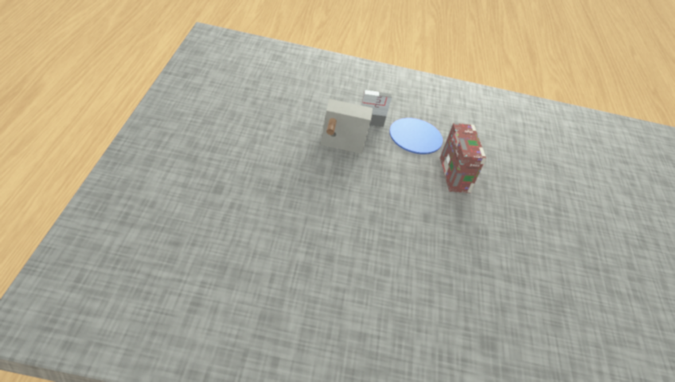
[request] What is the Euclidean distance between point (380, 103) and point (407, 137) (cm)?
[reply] 7.3
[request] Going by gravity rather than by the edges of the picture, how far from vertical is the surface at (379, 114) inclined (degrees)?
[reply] 0
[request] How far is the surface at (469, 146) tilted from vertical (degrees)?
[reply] 90
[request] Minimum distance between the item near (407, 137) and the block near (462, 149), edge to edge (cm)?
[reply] 1.4
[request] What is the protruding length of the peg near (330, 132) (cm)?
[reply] 2.7
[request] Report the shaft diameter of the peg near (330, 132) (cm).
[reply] 1.2
